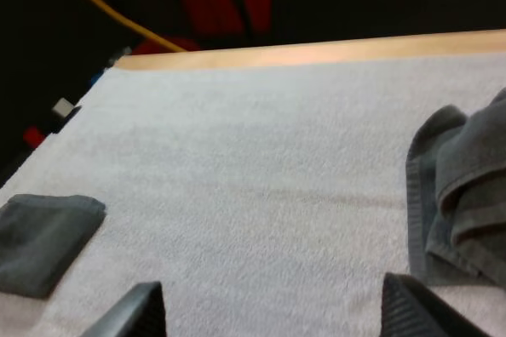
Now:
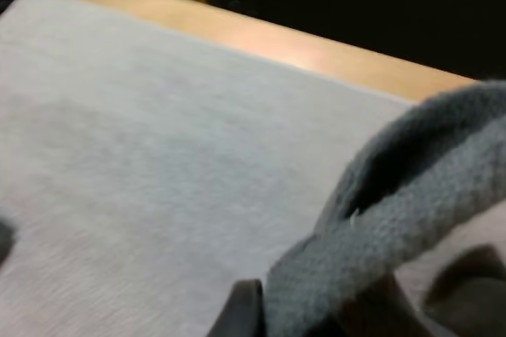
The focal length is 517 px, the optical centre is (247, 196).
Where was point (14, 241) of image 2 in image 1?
[105, 214]
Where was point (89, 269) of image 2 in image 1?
[160, 216]
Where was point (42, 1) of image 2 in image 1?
[113, 78]
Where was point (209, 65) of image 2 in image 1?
[235, 80]
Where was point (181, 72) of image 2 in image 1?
[216, 89]
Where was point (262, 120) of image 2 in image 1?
[278, 99]
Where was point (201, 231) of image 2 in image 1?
[240, 173]
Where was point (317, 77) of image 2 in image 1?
[315, 63]
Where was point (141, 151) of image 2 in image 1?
[191, 140]
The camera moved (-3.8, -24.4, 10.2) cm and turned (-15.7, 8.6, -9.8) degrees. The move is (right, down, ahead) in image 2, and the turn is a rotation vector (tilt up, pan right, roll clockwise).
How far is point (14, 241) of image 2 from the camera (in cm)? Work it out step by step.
Match in image 1: (105, 214)
Lens distortion: small
With the camera's turn undone = (105, 214) rotated by (15.7, -8.6, 9.8) degrees = (22, 33)
Parallax in y = 33 - 241 = -208 px
Pixels from centre = 33 - 196 = -163 px
Depth = (focal length × move down - pixels from centre × move ahead) / parallax = (517 × (-24.4) - (-163) × 10.2) / (-208) = (-12614.8 - (-1662.6)) / (-208) = -10952.2 / (-208) = 52.7 cm
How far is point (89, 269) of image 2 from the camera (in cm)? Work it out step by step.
Match in image 1: (160, 216)
Lens distortion: small
With the camera's turn undone = (160, 216) rotated by (15.7, -8.6, 9.8) degrees = (84, 47)
Parallax in y = 47 - 269 = -222 px
Pixels from centre = 47 - 196 = -149 px
Depth = (focal length × move down - pixels from centre × move ahead) / parallax = (517 × (-24.4) - (-149) × 10.2) / (-222) = (-12614.8 - (-1519.8)) / (-222) = -11095 / (-222) = 50.0 cm
